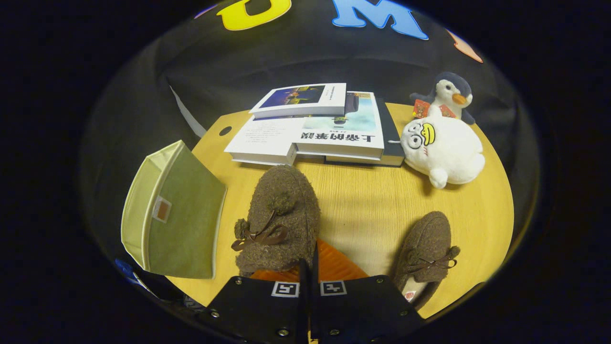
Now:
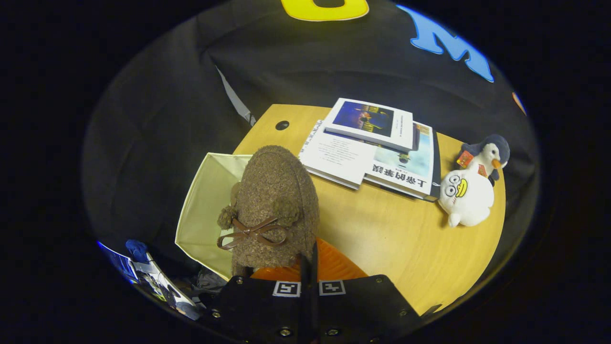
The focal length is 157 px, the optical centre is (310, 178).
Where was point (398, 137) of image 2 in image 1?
[327, 101]
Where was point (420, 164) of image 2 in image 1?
[362, 121]
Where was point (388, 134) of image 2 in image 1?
[316, 101]
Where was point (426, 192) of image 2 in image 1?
[379, 146]
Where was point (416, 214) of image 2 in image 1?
[382, 185]
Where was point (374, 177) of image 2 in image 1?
[306, 146]
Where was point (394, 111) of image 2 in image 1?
[325, 85]
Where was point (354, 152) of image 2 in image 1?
[281, 127]
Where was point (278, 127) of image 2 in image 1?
[221, 133]
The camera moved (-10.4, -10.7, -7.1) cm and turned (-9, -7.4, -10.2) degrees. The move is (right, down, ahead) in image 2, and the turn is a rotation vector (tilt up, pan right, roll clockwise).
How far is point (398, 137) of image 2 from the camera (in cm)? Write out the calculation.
In image 1: (327, 101)
Lens distortion: too large to triangulate
Depth by eye ~ 33.1 cm
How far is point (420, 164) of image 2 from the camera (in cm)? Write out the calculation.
In image 1: (362, 121)
Lens distortion: too large to triangulate
Depth by eye ~ 31.5 cm
